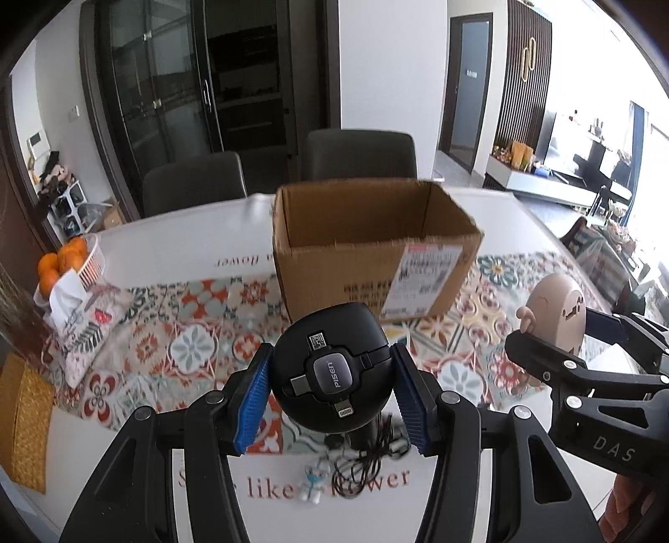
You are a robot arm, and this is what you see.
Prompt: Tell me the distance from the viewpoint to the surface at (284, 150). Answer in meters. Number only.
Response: 3.032

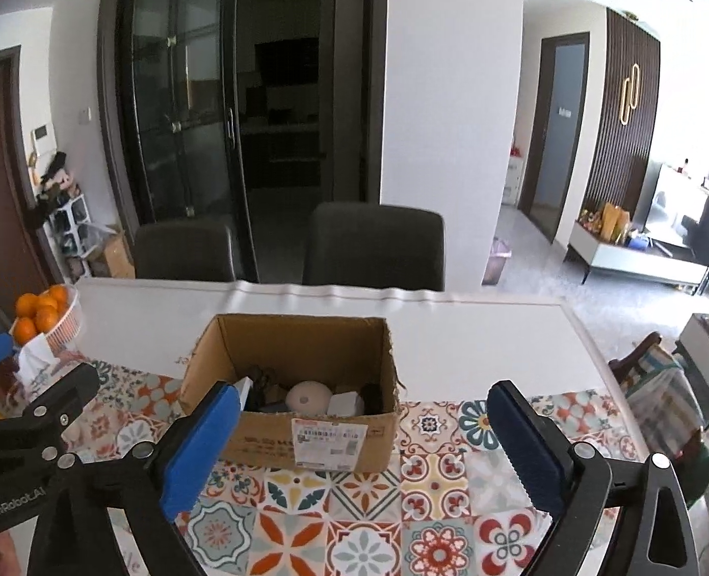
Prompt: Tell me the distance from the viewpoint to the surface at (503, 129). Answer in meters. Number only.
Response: 1.201

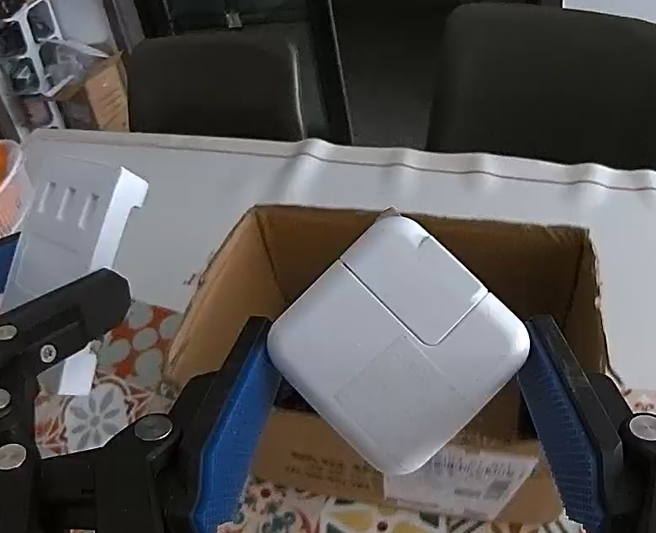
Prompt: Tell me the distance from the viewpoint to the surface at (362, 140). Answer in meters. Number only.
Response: 1.981

